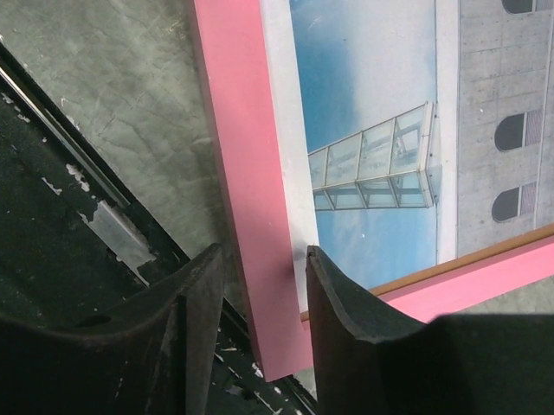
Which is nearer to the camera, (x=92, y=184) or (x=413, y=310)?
(x=92, y=184)

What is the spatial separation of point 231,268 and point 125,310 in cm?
8.2

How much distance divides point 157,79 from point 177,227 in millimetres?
56

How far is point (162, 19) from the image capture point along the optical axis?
0.126 m

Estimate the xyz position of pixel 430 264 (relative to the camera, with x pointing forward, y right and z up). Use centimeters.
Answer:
(18.2, 7.5, -2.8)

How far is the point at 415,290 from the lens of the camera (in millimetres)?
176

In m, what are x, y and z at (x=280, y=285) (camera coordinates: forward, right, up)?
(0.151, 0.001, -0.031)

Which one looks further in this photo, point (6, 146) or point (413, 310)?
point (413, 310)

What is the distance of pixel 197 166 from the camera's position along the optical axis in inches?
5.70

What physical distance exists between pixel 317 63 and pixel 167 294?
0.097 meters

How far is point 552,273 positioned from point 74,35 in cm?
24.9

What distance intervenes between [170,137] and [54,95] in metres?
0.039

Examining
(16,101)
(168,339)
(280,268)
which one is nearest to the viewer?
(168,339)

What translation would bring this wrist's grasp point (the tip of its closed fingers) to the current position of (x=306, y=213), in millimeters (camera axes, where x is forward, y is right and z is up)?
(3, 17, 15)

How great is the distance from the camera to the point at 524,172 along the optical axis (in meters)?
0.187

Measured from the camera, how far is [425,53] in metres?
0.150

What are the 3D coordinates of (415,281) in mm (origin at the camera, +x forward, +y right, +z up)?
(182, 67, -36)

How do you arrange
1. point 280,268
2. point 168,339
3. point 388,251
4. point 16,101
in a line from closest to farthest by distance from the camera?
point 168,339 → point 16,101 → point 280,268 → point 388,251

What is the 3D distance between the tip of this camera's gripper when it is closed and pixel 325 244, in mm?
28

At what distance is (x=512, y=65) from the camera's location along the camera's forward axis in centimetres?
16.6

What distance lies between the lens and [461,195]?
0.177 meters

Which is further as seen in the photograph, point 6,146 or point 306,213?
point 306,213

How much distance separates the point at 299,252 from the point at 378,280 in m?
0.045

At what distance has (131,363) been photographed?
5.6 cm

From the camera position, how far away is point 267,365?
0.158m

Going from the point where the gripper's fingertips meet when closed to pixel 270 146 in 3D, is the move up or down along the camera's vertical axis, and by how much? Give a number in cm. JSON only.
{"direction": "up", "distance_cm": 4.0}

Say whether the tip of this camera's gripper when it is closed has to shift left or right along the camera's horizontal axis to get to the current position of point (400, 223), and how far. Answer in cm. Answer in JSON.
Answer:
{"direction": "right", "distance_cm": 6.1}
